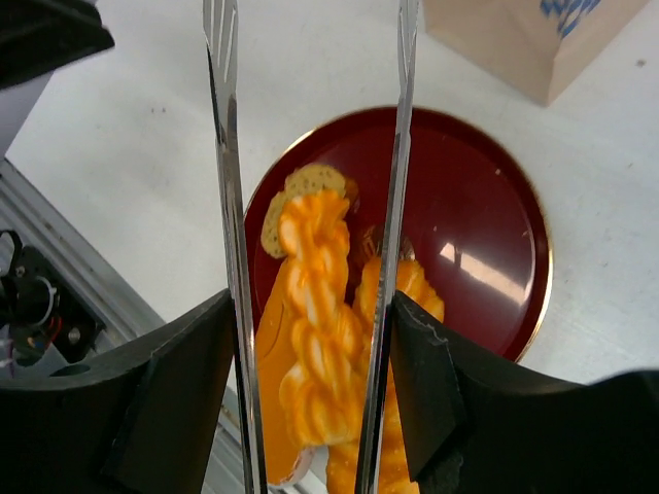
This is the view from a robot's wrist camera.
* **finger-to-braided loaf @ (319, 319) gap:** 0.182 m
